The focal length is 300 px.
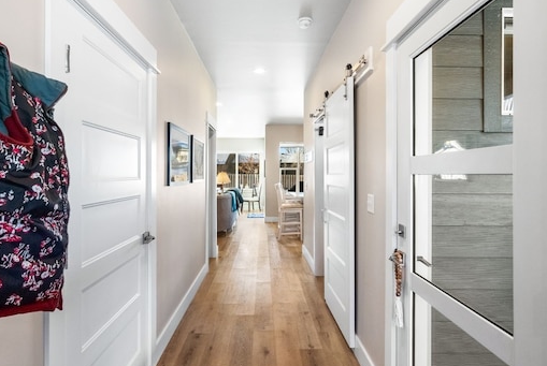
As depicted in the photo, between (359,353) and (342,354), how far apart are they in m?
0.15

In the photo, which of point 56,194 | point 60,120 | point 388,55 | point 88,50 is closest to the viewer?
point 56,194

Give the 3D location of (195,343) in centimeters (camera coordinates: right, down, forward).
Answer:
(-60, 123, 230)

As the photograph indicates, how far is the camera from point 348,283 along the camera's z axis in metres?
2.28

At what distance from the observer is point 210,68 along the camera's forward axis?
376 centimetres

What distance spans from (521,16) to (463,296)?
36.7 inches

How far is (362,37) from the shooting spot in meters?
2.12

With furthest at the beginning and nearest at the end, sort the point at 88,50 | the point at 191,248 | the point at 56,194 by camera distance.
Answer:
1. the point at 191,248
2. the point at 88,50
3. the point at 56,194

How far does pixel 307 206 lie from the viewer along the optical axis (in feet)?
15.0

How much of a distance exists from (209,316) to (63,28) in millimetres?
2449

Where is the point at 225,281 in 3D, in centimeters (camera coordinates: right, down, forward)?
(-59, 120, 367)

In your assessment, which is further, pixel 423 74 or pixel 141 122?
pixel 141 122

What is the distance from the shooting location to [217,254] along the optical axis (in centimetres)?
485

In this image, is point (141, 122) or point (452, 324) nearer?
point (452, 324)

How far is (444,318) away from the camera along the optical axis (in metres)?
1.25

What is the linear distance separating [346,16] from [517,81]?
75.4 inches

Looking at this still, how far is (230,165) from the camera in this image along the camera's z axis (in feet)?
36.0

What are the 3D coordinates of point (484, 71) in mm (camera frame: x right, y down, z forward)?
(733, -390, 1080)

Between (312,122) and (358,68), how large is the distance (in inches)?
81.7

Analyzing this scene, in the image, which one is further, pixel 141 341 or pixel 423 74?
pixel 141 341

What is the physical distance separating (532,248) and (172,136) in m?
2.17

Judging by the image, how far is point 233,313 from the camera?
111 inches

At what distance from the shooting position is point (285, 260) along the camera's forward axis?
4.65m
